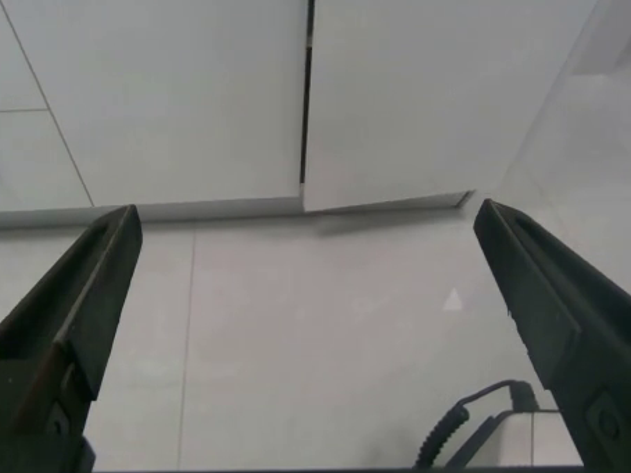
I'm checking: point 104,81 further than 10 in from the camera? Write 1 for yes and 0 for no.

1

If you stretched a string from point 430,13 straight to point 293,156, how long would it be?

11.9 in.

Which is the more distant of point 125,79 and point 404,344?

Point 404,344.

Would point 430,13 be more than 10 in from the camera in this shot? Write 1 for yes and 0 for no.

1

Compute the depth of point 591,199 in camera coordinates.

43.8 in.

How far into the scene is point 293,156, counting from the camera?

30.8 in.

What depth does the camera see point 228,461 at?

25.8 in.

